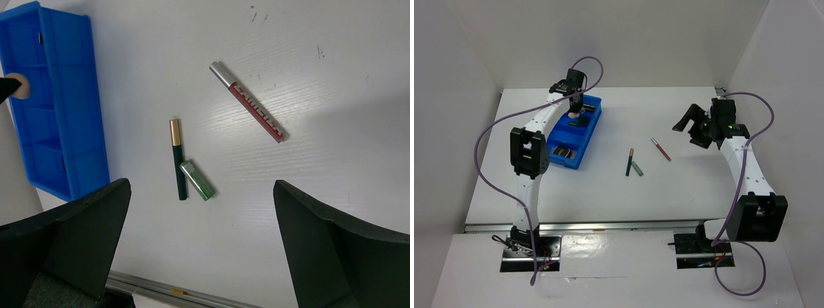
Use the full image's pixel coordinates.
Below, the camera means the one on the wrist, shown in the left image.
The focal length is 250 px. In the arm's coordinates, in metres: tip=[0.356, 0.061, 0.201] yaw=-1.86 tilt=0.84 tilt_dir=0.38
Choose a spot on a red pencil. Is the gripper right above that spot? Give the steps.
Red pencil: pixel (247, 103)
Where the gripper would land: (295, 137)
Offset right in the image ≈ -0.058 m
Offset up in the image ≈ 0.038 m
Image right, in the arm's axes = (cos(yaw), sin(yaw)) = (cos(-1.86), sin(-1.86)) = (-0.285, -0.958)
Image up, in the arm's axes = (-sin(yaw), cos(yaw)) = (0.958, -0.285)
Move = offset right * image right + offset up * image up = -0.058 * (-0.285, -0.958) + 0.038 * (0.958, -0.285) = (0.053, 0.045) m
Goal = tip + move = (0.356, 0.061) + (0.053, 0.045) = (0.409, 0.106) m
Distance to move = sqrt(0.053^2 + 0.045^2) = 0.070 m
Lined up (within 0.02 m)? 0.070 >= 0.02, so no
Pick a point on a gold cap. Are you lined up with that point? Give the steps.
Gold cap: pixel (175, 132)
Where the gripper would land: (295, 137)
Offset right in the image ≈ -0.178 m
Offset up in the image ≈ -0.010 m
Image right, in the arm's axes = (cos(yaw), sin(yaw)) = (cos(-1.86), sin(-1.86)) = (-0.285, -0.958)
Image up, in the arm's axes = (-sin(yaw), cos(yaw)) = (0.958, -0.285)
Move = offset right * image right + offset up * image up = -0.178 * (-0.285, -0.958) + (-0.010) * (0.958, -0.285) = (0.041, 0.173) m
Goal = tip + move = (0.356, 0.061) + (0.041, 0.173) = (0.397, 0.234) m
Distance to move = sqrt(0.041^2 + 0.173^2) = 0.178 m
Lined up (within 0.02 m)? 0.178 >= 0.02, so no
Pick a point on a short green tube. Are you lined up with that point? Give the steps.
Short green tube: pixel (198, 181)
Where the gripper would land: (295, 137)
Offset right in the image ≈ -0.135 m
Offset up in the image ≈ -0.081 m
Image right, in the arm's axes = (cos(yaw), sin(yaw)) = (cos(-1.86), sin(-1.86)) = (-0.285, -0.958)
Image up, in the arm's axes = (-sin(yaw), cos(yaw)) = (0.958, -0.285)
Move = offset right * image right + offset up * image up = -0.135 * (-0.285, -0.958) + (-0.081) * (0.958, -0.285) = (-0.039, 0.152) m
Goal = tip + move = (0.356, 0.061) + (-0.039, 0.152) = (0.317, 0.213) m
Distance to move = sqrt((-0.039)^2 + 0.152^2) = 0.157 m
Lined up (within 0.02 m)? 0.157 >= 0.02, so no
